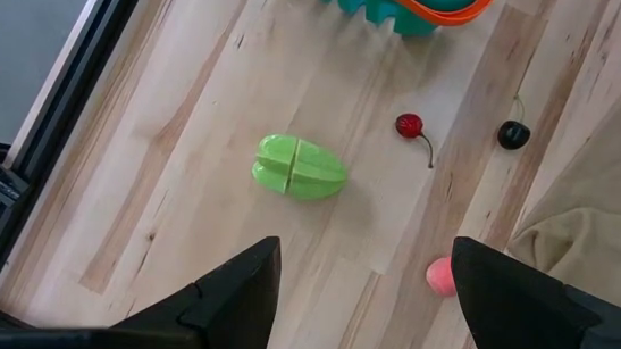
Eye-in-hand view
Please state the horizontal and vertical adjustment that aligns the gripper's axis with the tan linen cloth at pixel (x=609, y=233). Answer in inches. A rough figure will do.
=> It's 9 in right and 3 in down in the gripper's frame.
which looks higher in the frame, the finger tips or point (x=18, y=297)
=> The finger tips are higher in the frame.
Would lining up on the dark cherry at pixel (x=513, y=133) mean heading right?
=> Yes.
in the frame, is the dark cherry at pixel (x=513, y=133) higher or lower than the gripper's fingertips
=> In the frame, the dark cherry at pixel (x=513, y=133) appears higher than the gripper's fingertips.
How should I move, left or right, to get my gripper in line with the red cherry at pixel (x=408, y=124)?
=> Easy: right.
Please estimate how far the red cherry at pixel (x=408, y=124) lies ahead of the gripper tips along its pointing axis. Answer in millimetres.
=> Approximately 226 mm.
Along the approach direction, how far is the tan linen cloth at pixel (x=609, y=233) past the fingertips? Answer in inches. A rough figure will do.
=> I'd say 7 in.
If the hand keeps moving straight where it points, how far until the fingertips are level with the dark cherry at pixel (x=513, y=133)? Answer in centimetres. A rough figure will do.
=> 22 cm more.
